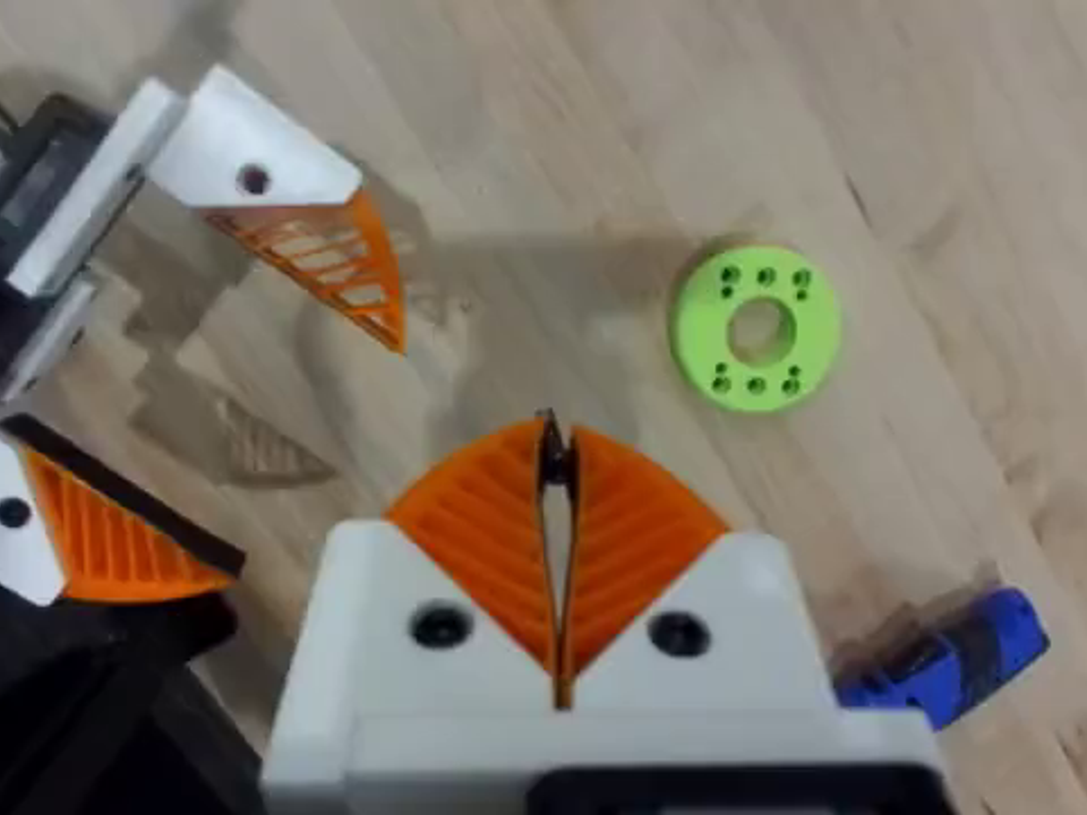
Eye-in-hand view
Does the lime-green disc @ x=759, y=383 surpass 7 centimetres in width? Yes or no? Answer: yes
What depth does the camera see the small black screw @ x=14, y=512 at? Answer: 25.9 centimetres
